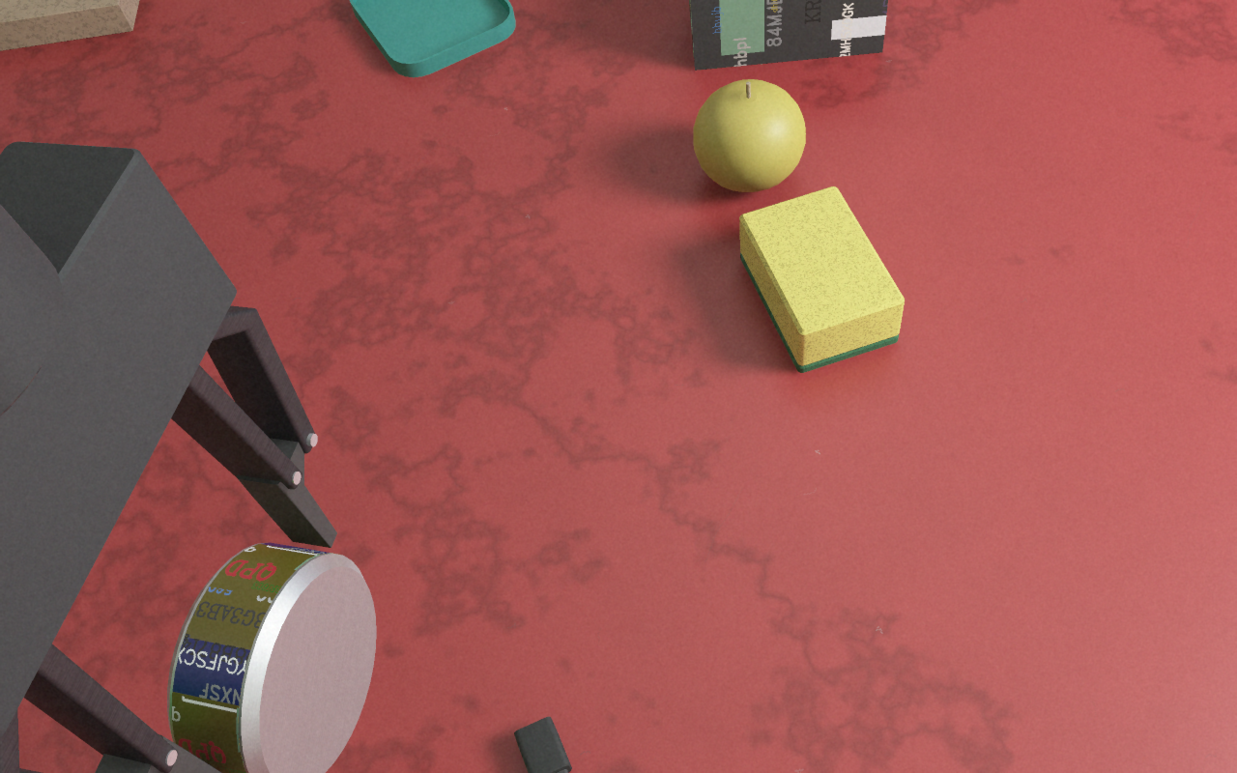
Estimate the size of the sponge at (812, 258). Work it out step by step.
Real size ≈ 9.8 cm
Edges: (783, 201), (860, 354)
Size in the image = √((860 - 783)² + (354 - 201)²) = 171 px
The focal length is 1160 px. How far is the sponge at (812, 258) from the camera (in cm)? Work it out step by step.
Depth = focal length × real size / size in the image = 1160 × 9.8 / 171 = 66.5 cm
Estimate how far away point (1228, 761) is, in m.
0.50
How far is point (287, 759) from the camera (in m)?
0.39
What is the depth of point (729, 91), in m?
0.68
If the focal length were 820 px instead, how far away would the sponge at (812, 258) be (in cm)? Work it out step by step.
Depth = focal length × real size / size in the image = 820 × 9.8 / 171 = 47.0 cm
